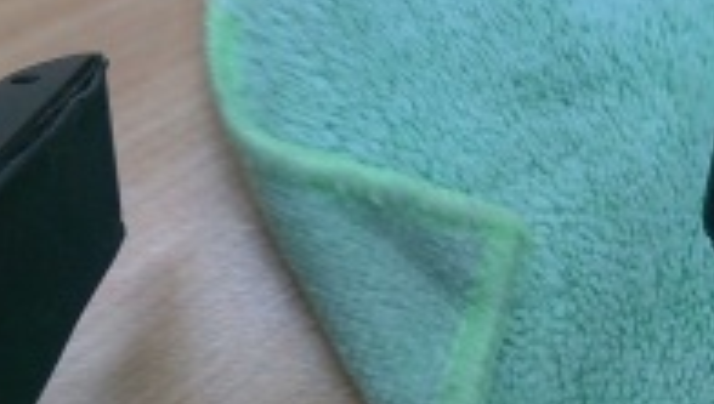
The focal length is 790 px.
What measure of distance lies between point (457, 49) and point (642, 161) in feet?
0.127

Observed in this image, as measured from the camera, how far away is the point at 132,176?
137 mm

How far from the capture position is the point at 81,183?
0.287ft

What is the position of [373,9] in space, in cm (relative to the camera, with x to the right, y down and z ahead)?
(0.3, -3.7, 14.6)

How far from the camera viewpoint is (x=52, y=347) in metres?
0.084

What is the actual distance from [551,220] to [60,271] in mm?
78

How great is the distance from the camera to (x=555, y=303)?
0.129 meters

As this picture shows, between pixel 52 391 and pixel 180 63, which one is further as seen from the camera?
pixel 180 63

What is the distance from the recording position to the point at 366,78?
14.0 centimetres

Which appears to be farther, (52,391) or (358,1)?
(358,1)

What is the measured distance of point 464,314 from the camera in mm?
123

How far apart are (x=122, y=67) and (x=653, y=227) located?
98 mm

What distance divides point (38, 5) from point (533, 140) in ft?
0.313

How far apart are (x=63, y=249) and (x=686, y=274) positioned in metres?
0.100

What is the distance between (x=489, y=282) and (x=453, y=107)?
34 mm

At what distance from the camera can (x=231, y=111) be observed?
0.141m

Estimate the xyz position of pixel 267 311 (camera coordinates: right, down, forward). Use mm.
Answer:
(-14, 17, 131)

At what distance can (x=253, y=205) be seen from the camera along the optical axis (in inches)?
5.40

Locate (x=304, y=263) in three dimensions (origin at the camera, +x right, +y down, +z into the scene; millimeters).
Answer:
(-9, 10, 131)

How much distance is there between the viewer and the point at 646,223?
0.433 feet
